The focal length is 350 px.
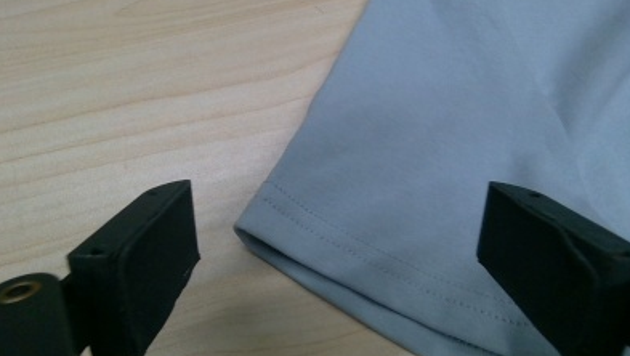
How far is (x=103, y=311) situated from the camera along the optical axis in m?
0.062

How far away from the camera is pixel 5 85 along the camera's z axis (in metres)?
0.143

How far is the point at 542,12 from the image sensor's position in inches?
6.95

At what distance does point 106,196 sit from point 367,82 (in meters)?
0.115

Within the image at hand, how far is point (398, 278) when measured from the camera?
124 millimetres

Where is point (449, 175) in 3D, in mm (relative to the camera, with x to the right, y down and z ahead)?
(54, -1, 140)

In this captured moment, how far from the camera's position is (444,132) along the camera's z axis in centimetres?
14.7

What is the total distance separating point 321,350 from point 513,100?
0.132 meters

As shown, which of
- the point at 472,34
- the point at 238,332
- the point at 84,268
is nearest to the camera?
the point at 84,268

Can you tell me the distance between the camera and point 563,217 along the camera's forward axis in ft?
0.247

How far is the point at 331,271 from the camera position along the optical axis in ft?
0.402

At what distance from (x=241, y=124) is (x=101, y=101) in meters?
0.059

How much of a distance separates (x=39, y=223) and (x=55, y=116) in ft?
0.148

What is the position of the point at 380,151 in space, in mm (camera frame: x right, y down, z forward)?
(27, -11, 142)

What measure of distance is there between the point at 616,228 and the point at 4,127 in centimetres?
24.4

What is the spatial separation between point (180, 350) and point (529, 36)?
0.202 meters

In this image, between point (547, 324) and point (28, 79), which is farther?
point (28, 79)

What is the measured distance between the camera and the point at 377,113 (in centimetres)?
14.9

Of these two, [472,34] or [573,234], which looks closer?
[573,234]

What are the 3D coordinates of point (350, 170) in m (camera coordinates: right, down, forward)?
(0.014, -0.003, 0.138)

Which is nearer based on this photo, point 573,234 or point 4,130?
point 573,234

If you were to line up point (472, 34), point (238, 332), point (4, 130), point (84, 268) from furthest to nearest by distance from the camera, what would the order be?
point (472, 34) > point (4, 130) > point (238, 332) > point (84, 268)

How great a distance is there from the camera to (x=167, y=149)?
0.448ft
